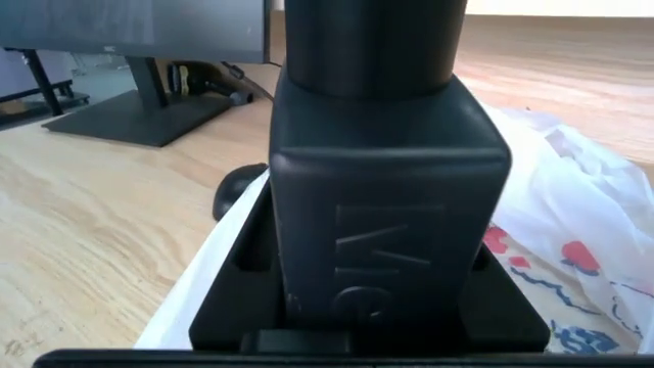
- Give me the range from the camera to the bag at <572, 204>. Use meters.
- 0.244 meters, roughly.
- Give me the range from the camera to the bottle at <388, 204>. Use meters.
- 0.053 meters, roughly.
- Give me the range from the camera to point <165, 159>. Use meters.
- 0.428 meters, roughly.
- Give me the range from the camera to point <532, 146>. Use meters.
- 0.281 meters, roughly.
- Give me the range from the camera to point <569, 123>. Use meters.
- 0.401 meters, roughly.
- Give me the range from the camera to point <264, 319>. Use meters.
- 0.069 meters, roughly.
